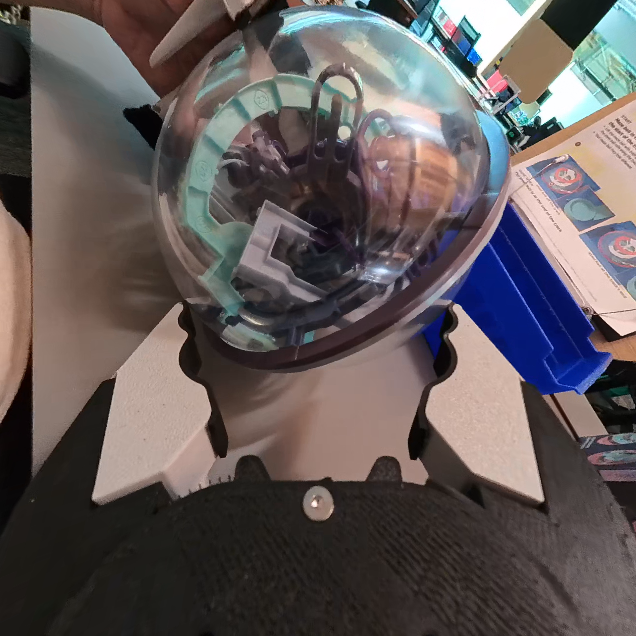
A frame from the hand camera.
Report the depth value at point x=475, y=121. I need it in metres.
0.093 metres
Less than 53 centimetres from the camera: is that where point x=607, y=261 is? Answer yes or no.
yes
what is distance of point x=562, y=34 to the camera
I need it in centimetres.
131.2 centimetres
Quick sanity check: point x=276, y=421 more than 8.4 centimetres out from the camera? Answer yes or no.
yes
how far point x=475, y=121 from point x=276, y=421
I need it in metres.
0.174 metres
